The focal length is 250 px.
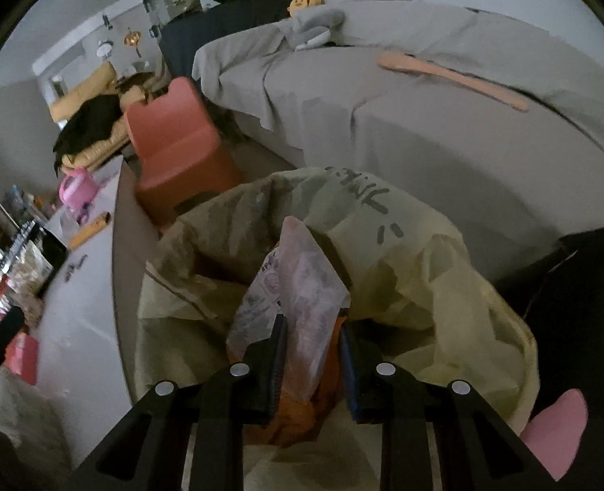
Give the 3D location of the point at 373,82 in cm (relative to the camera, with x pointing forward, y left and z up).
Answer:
(52.9, -17.8, 42.6)

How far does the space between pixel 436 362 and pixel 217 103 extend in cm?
141.4

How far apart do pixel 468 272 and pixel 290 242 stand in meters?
0.101

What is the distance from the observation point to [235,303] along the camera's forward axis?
18.1cm

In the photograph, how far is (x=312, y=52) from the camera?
0.839 m

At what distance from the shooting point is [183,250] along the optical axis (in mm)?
173

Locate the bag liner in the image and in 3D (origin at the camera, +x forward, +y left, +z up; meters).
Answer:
(432, 296), at (0.110, -0.064, -0.025)

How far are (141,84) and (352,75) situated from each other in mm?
3132

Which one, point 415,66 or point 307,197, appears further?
point 415,66

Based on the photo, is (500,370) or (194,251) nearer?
(500,370)

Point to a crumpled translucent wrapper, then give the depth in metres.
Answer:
[298, 284], 0.124 metres

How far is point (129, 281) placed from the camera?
15.29 inches

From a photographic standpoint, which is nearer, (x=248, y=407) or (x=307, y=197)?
(x=248, y=407)

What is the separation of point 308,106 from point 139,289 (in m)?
0.587

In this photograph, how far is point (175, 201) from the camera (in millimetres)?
737

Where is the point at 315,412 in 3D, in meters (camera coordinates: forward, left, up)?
(0.097, -0.006, -0.077)

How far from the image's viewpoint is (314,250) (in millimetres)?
128

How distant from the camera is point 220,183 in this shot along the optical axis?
77.2 centimetres

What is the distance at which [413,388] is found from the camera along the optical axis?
0.063m
